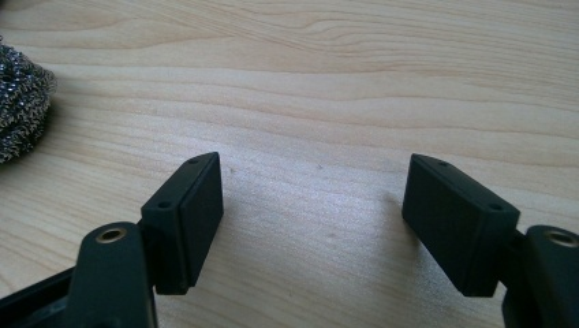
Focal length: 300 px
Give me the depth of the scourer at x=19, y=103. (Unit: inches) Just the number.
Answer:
4.1
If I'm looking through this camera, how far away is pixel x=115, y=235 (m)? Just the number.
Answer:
0.062
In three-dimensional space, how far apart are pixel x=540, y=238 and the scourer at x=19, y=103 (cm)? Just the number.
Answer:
15.8
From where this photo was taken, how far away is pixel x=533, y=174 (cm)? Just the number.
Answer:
11.5
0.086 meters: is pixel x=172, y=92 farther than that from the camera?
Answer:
yes
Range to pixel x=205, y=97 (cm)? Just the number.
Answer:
13.1
